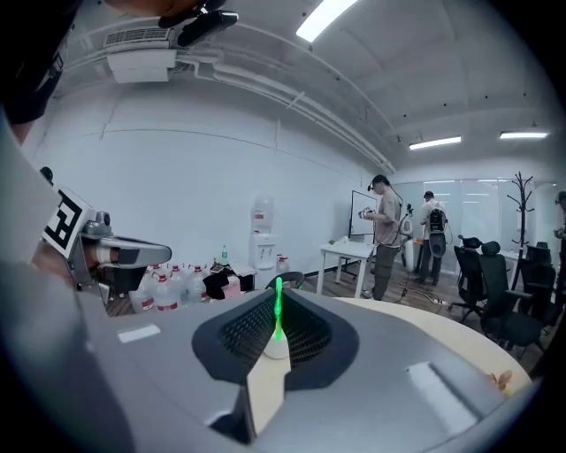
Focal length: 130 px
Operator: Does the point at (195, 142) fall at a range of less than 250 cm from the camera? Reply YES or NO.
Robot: YES
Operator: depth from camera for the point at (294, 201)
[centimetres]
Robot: Maybe 211 cm.
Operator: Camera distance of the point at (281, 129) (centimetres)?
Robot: Approximately 192 cm.
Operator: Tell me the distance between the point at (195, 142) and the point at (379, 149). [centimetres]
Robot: approx 445 cm
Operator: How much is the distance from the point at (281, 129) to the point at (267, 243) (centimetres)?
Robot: approx 182 cm
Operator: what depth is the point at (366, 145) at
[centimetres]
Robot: Maybe 228 cm.
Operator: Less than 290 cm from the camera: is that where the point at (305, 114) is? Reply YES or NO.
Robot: YES
